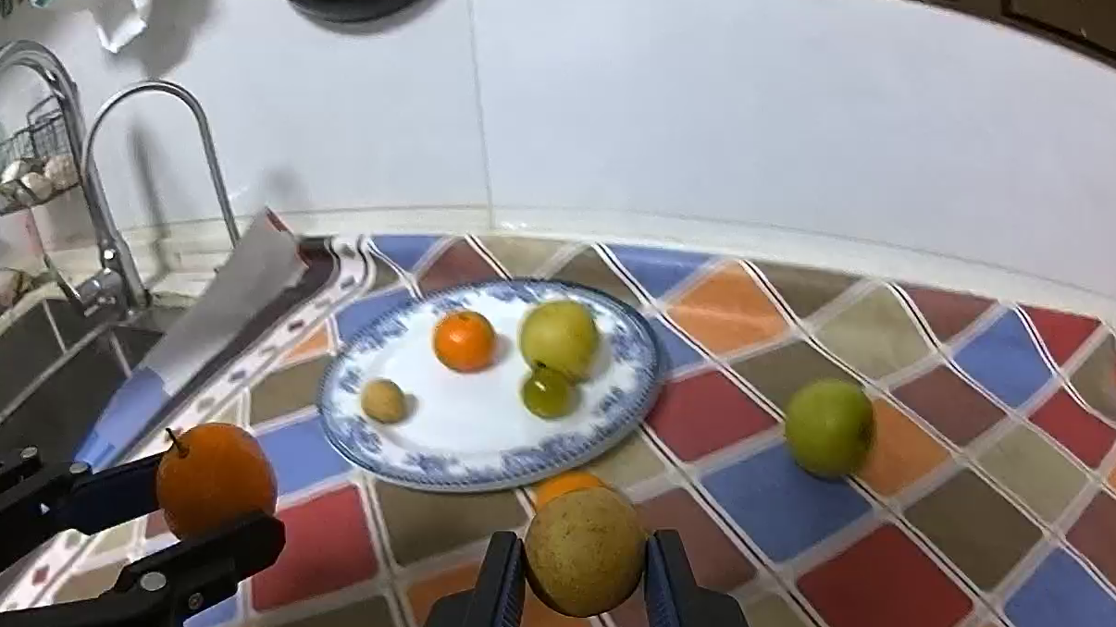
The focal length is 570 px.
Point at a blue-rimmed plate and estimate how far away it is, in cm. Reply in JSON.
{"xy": [390, 460], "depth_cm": 29.1}
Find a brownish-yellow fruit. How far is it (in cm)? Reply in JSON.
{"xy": [584, 549], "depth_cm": 10.8}
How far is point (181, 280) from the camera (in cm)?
57.2
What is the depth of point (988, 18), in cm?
28.9
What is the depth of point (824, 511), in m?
0.262
